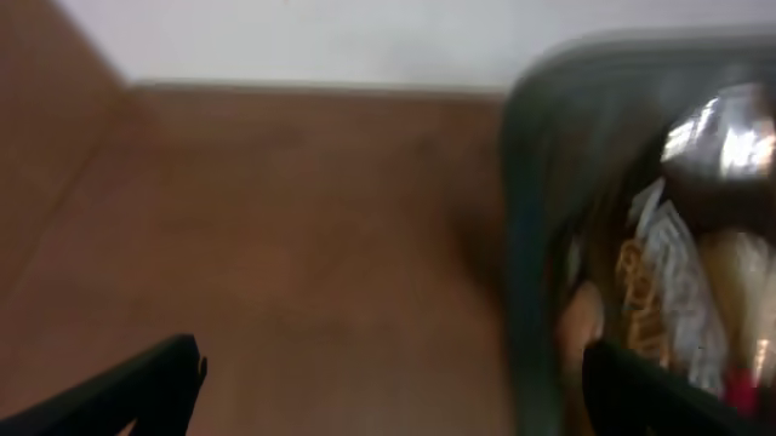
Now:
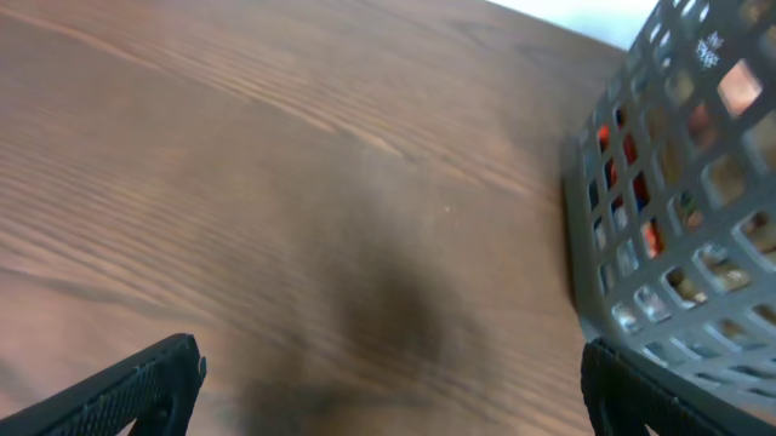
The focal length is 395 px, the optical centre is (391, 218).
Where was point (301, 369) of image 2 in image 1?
out of view
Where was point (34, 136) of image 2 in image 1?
hidden
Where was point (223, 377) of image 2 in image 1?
out of view
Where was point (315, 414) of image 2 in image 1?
out of view
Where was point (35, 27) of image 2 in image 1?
[138, 289]
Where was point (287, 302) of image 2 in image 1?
out of view
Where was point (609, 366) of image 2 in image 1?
on the gripper
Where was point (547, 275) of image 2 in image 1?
[506, 413]
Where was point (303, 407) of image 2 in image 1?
out of view
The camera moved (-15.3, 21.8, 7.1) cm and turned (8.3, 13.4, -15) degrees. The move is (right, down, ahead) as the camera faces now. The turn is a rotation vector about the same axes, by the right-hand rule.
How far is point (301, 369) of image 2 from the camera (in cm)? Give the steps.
Match in image 1: out of view, so can't triangulate
Depth ≈ 22.2 cm
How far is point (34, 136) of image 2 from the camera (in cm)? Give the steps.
Match in image 1: hidden, so can't triangulate
Depth ≈ 27.2 cm
